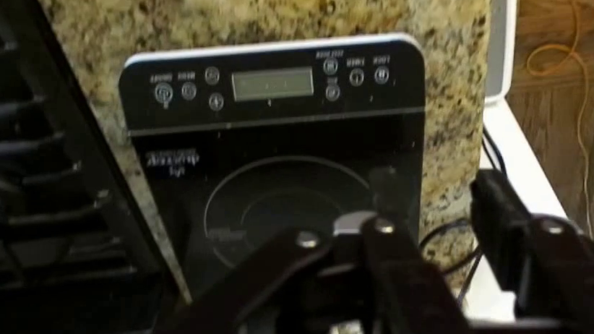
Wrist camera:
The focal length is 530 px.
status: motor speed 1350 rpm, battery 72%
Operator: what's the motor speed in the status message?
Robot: 1350 rpm
Operator: Of the induction cooktop located at x=283, y=155 and the spot at x=548, y=118, which lies nearer to the camera?
Robot: Closer: the induction cooktop located at x=283, y=155
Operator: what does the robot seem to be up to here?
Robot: it seems to be reaching over a kitchen counter toward an appliance, though the exact task isn't clear.
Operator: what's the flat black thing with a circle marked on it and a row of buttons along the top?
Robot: it's a portable induction cooktop.
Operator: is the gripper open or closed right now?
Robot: looks partly open
